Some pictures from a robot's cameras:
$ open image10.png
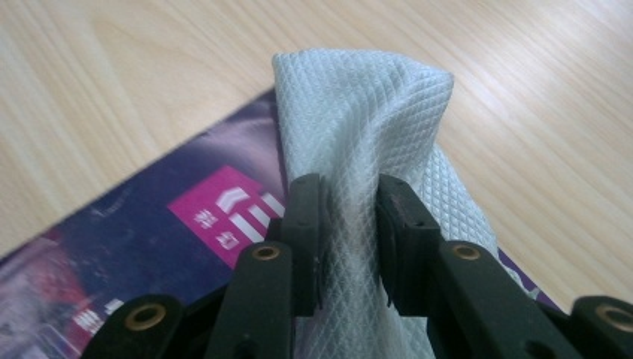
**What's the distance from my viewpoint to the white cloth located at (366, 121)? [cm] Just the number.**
9.7

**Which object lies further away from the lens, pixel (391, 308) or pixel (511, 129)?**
pixel (511, 129)

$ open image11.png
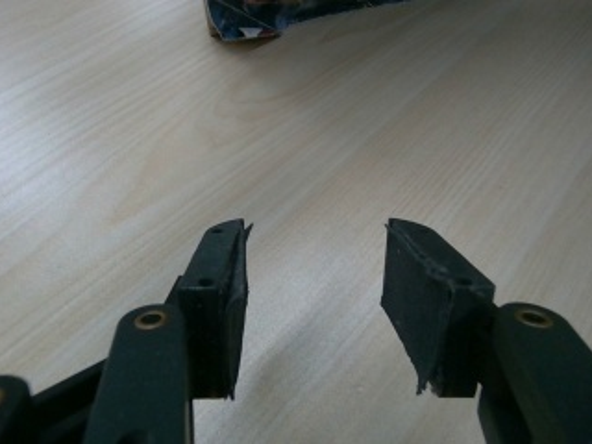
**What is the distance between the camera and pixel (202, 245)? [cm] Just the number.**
8.9

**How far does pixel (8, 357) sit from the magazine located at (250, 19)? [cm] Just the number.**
20.6

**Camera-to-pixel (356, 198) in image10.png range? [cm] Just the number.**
8.9

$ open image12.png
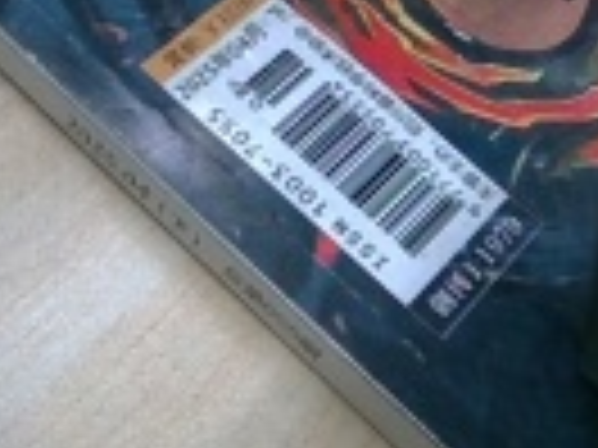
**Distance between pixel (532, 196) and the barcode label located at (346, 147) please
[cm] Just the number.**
2.2

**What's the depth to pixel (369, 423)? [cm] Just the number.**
10.9

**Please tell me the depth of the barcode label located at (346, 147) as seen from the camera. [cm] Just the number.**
11.4

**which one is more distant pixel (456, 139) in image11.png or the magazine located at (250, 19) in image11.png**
magazine located at (250, 19) in image11.png

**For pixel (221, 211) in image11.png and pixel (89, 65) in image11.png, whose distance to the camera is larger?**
pixel (89, 65) in image11.png

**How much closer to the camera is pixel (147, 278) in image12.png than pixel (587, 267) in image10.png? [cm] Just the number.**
2.6

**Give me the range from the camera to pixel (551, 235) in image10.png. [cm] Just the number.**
13.8

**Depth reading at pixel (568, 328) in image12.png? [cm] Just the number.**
11.2

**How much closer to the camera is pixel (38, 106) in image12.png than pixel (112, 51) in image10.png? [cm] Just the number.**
2.1

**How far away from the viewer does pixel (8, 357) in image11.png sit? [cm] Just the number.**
13.1

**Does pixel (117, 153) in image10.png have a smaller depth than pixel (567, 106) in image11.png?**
Yep

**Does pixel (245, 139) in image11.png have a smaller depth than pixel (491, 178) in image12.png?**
Nope

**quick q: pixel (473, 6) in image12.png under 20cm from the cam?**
Yep

